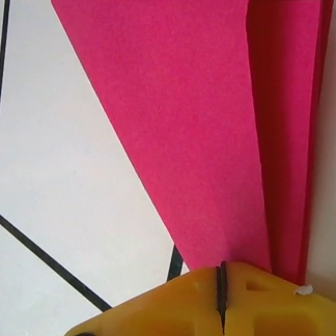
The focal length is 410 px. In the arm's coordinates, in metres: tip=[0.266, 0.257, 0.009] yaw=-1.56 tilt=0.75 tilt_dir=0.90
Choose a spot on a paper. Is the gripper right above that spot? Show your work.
Paper: pixel (185, 74)
Where the gripper would land: (232, 286)
Gap right in the image ≈ -0.007 m
Gap up in the image ≈ 0.050 m
Image right, in the arm's axes = (cos(yaw), sin(yaw)) = (cos(-1.56), sin(-1.56)) = (0.011, -1.000)
Image up, in the arm's axes = (-sin(yaw), cos(yaw)) = (1.000, 0.011)
Move = gap right × image right + gap up × image up = -0.007 × (0.011, -1.000) + 0.050 × (1.000, 0.011) = (0.050, 0.008) m
Target = tip + move = (0.266, 0.257) + (0.050, 0.008) = (0.316, 0.265) m
Distance to move = √(0.050² + 0.008²) = 0.051 m
Lined up (within 0.02 m)? 0.051 ≥ 0.02, so no
